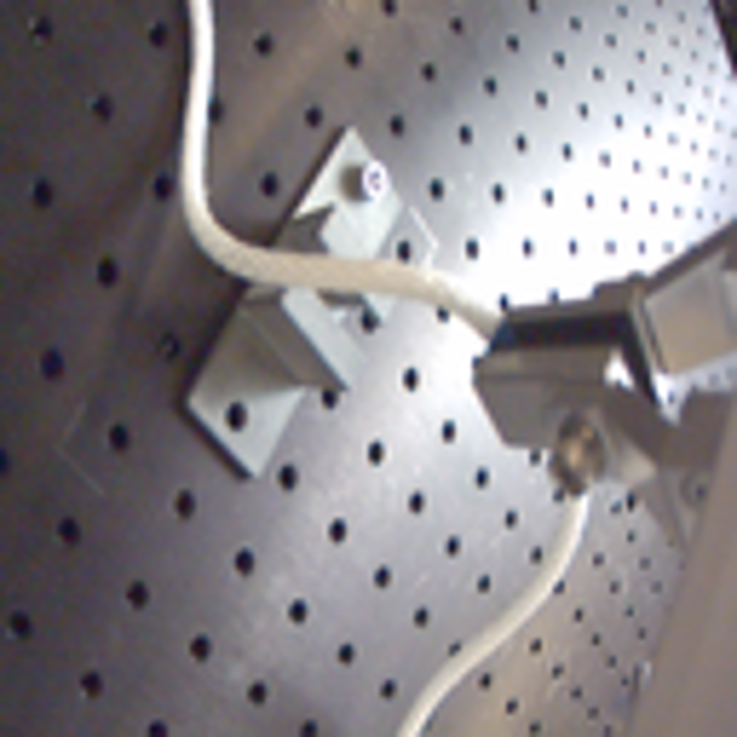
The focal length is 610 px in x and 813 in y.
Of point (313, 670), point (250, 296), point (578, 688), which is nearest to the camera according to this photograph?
point (250, 296)

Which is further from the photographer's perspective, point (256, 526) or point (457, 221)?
point (457, 221)

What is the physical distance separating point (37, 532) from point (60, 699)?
0.124 ft

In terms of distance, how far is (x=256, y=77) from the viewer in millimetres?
179

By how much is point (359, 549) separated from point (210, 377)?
7.3 centimetres

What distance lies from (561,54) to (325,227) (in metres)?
0.178

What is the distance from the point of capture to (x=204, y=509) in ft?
0.571

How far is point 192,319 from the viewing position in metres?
0.170

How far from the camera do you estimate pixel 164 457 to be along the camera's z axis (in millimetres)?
166

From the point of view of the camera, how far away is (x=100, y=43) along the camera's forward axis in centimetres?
15.0

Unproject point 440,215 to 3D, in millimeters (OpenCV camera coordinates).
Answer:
(25, -45, 227)

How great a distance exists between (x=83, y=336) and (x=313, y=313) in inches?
2.50

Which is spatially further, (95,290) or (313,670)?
(313,670)

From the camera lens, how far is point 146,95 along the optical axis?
0.520ft

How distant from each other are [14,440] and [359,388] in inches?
4.41

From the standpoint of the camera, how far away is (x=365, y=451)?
0.209m

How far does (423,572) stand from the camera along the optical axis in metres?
0.227

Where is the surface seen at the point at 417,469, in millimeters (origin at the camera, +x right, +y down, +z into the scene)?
(16, 27, 223)

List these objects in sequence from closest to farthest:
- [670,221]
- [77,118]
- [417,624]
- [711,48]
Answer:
[77,118] → [417,624] → [670,221] → [711,48]

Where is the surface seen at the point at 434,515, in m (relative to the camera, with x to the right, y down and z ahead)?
(0.023, 0.041, 0.229)

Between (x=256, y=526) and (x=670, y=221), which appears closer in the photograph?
(x=256, y=526)

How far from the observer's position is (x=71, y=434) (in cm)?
15.0

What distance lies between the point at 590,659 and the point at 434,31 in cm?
25.3
